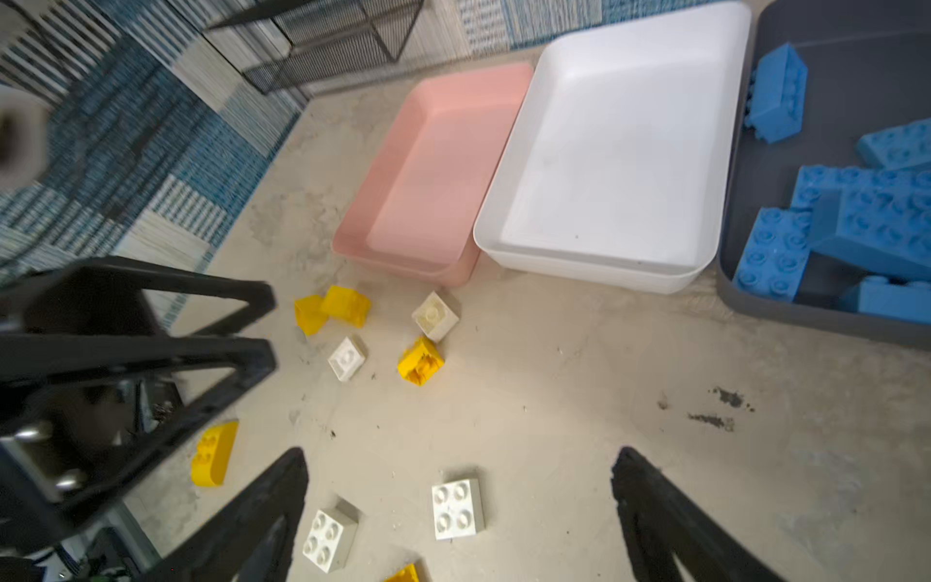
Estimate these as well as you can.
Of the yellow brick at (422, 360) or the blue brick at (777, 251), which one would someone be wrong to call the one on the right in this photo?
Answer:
The yellow brick
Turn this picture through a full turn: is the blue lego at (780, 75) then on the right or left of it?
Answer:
Right
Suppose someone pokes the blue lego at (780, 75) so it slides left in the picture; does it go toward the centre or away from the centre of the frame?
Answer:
Toward the centre
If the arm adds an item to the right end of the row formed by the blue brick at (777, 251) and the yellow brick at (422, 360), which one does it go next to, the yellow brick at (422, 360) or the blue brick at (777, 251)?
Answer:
The blue brick
